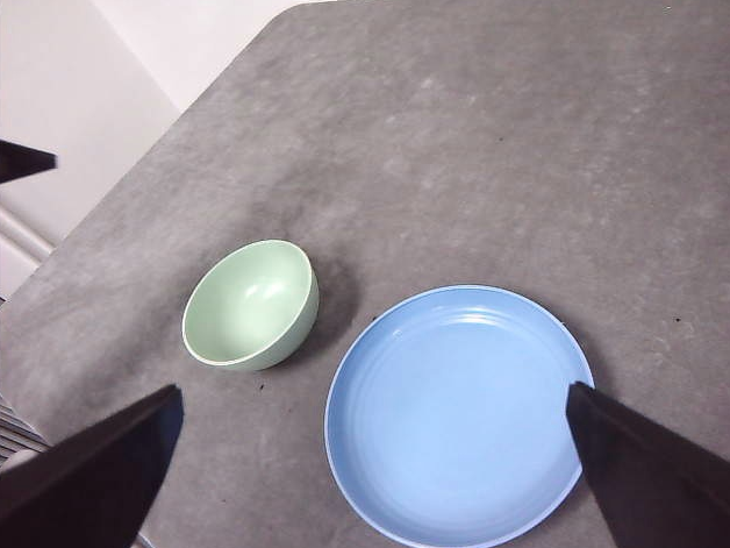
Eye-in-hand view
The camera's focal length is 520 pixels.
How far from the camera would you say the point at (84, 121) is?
Along the camera's viewing axis, the point at (84, 121) is 130.1 cm out.

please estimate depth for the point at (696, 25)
Looking through the camera, the point at (696, 25) is about 54.1 cm away.

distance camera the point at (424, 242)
The distance between the camera and the point at (424, 242) comes out to 51.2 cm.

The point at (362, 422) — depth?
The point at (362, 422) lies at roughly 41.5 cm from the camera.

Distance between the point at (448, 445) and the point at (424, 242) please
The distance from the point at (448, 445) to the point at (424, 242) is 20.2 cm.

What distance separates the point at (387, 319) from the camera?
The z-distance from the camera to the point at (387, 319) is 44.3 cm.

